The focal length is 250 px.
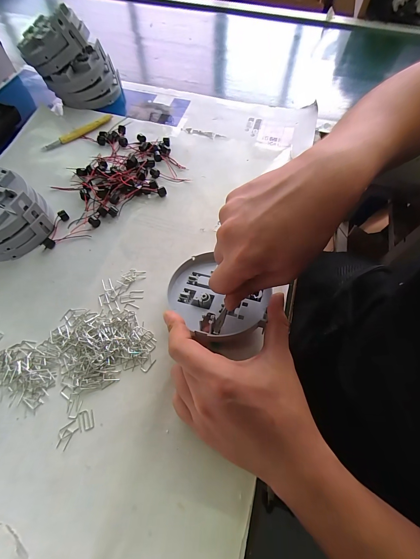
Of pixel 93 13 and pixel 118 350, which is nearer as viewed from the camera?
pixel 118 350

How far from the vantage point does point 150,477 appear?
0.207 metres

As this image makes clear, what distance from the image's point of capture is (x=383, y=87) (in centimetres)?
23.6

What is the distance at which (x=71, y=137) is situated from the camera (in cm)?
38.9

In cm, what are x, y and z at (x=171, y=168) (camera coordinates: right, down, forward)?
(-5.8, -16.4, 37.0)

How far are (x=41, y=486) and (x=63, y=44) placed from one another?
0.544m

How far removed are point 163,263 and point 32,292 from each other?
149 millimetres

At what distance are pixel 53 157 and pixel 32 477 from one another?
0.408m

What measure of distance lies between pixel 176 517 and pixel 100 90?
569mm

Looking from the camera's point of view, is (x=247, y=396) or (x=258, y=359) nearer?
(x=247, y=396)

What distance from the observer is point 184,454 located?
0.214 meters

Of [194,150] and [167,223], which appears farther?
[194,150]

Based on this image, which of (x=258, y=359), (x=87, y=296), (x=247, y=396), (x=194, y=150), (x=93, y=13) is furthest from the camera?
(x=93, y=13)

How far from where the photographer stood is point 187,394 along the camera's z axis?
0.205 metres

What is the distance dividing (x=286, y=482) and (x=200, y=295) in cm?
16.2

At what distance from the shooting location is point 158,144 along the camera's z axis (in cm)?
37.5

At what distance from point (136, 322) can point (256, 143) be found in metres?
0.331

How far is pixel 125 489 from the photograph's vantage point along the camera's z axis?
7.98 inches

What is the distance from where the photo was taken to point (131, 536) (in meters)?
0.189

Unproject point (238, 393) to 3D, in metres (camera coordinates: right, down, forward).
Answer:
(0.020, 0.081, 0.177)

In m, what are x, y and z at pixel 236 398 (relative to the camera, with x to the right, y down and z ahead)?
(0.018, 0.084, 0.176)

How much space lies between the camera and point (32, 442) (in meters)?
0.217

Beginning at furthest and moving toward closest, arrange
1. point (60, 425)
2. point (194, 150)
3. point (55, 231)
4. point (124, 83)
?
point (124, 83), point (194, 150), point (55, 231), point (60, 425)
